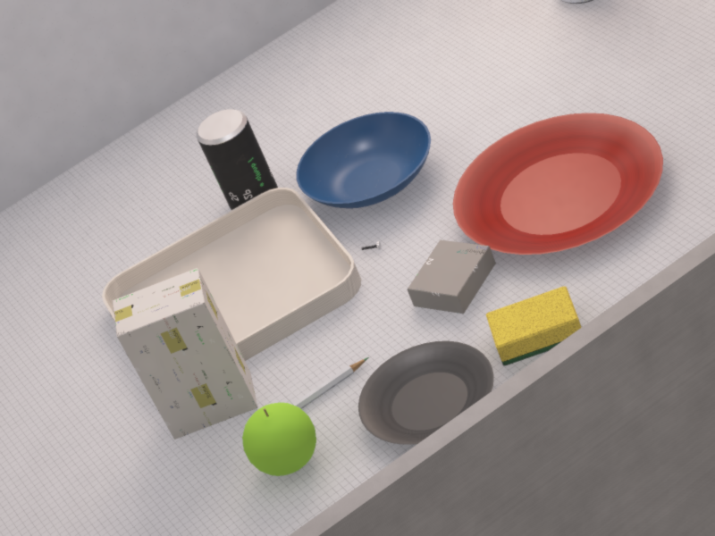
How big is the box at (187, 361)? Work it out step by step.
Real size ≈ 17.3 cm
Endpoints: (149, 286), (218, 422)
Size in the image = √((218 - 149)² + (422 - 286)²) = 153 px
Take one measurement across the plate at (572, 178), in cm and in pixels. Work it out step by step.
Real size ≈ 24.6 cm
Endpoints: (456, 217), (661, 149)
Size in the image = √((661 - 456)² + (217 - 149)²) = 216 px
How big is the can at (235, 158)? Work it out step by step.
Real size ≈ 11.3 cm
Endpoints: (215, 114), (254, 197)
Size in the image = √((254 - 215)² + (197 - 114)²) = 92 px
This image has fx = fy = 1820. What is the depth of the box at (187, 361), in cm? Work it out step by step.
Distance from the camera = focal length · real size / size in the image = 1820 · 17.3 / 153 = 205.8 cm
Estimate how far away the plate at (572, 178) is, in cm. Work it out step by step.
Distance from the camera = focal length · real size / size in the image = 1820 · 24.6 / 216 = 207.3 cm
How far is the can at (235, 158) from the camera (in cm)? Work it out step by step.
Distance from the camera = focal length · real size / size in the image = 1820 · 11.3 / 92 = 223.5 cm
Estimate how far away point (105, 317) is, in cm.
220.6
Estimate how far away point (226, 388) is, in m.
1.969
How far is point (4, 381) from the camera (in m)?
2.175
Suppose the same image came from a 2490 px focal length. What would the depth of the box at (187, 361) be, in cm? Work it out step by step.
Distance from the camera = focal length · real size / size in the image = 2490 · 17.3 / 153 = 281.5 cm
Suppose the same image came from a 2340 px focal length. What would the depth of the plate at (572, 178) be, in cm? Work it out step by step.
Distance from the camera = focal length · real size / size in the image = 2340 · 24.6 / 216 = 266.5 cm
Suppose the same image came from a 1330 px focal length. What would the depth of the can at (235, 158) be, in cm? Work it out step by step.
Distance from the camera = focal length · real size / size in the image = 1330 · 11.3 / 92 = 163.4 cm
